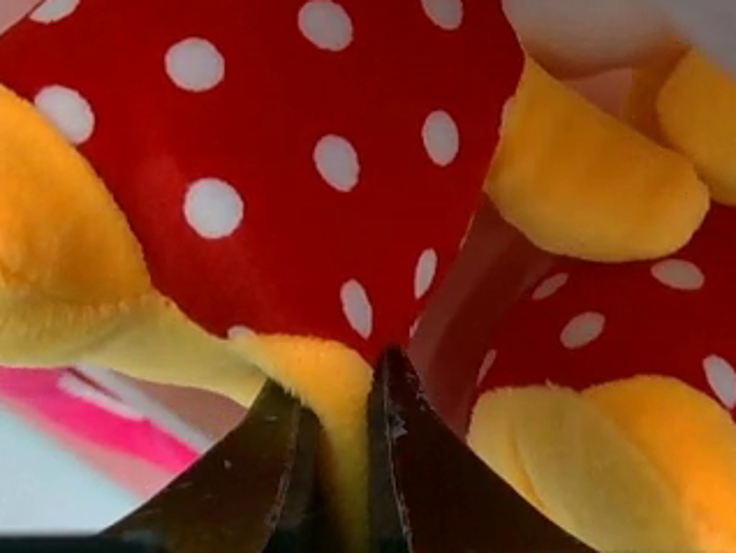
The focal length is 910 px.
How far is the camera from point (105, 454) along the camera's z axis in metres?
0.331

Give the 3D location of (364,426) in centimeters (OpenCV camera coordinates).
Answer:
(0.0, 1.8, 10.8)

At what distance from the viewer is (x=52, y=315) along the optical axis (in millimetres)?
109

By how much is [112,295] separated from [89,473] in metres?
0.263

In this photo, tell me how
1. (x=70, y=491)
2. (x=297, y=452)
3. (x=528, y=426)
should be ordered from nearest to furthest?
1. (x=297, y=452)
2. (x=528, y=426)
3. (x=70, y=491)

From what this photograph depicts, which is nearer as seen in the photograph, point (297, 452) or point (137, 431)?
point (297, 452)

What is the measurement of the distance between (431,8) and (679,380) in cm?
7.2

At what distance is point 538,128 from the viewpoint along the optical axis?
0.153 meters

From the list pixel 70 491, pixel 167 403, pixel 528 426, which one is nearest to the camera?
pixel 528 426

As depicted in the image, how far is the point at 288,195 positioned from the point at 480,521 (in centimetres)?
5.5

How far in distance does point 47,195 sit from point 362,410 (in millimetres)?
46

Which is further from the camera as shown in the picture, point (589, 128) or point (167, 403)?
point (167, 403)

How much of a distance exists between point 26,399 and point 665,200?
222 mm

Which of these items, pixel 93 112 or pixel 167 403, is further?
pixel 167 403

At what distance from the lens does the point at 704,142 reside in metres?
0.158

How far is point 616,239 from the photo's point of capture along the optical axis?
0.517 ft

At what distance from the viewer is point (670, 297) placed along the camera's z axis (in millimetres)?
156

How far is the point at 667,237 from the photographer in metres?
0.157

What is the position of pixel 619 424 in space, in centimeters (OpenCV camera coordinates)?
(3.9, 2.3, 14.1)

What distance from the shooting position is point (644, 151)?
15.7 cm

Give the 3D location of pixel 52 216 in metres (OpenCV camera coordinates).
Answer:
(-0.037, -0.007, 0.106)

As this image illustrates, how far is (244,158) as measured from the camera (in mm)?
117

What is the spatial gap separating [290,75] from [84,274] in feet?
0.125
